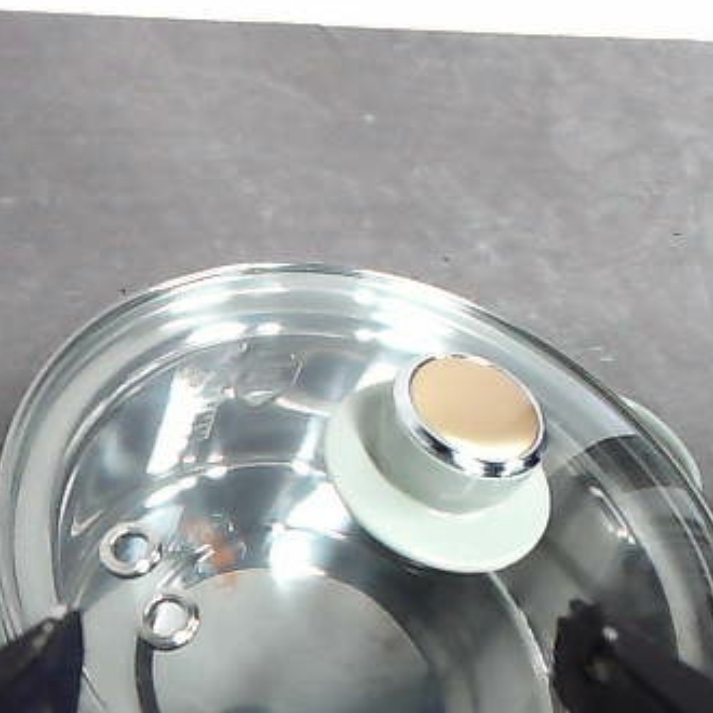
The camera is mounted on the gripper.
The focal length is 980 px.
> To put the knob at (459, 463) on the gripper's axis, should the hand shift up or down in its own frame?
Down.
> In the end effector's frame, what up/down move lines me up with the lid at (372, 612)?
5.5 in down.
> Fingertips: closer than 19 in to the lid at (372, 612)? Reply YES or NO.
YES.
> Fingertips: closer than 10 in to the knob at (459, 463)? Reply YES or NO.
YES.
